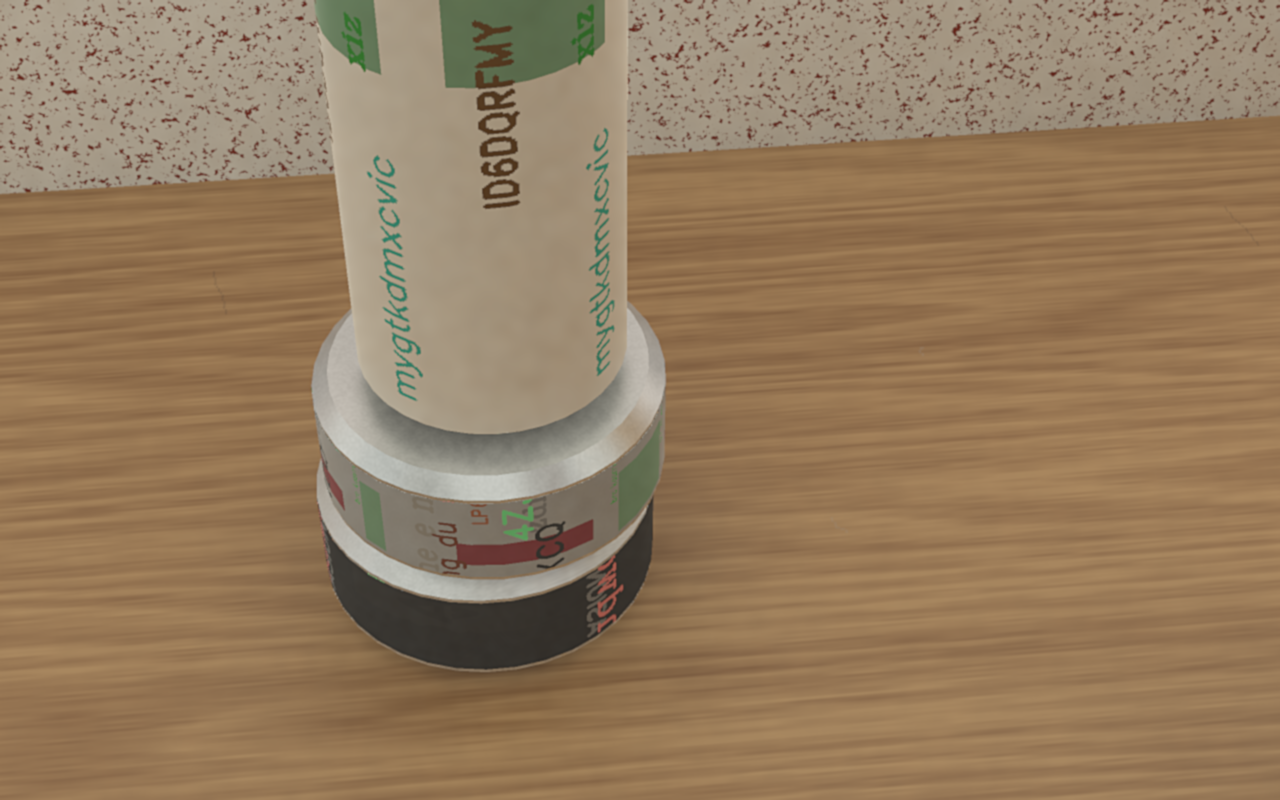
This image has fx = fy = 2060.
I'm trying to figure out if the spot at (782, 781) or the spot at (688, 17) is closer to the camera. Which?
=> the spot at (782, 781)
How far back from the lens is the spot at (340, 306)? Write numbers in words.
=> sixty-one centimetres
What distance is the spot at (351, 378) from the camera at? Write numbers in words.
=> forty-nine centimetres
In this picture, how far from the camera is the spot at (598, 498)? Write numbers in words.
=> forty-eight centimetres
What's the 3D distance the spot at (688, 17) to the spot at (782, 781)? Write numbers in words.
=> twenty-five centimetres
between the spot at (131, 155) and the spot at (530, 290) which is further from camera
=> the spot at (131, 155)
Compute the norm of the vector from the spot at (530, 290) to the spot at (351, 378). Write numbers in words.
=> seven centimetres
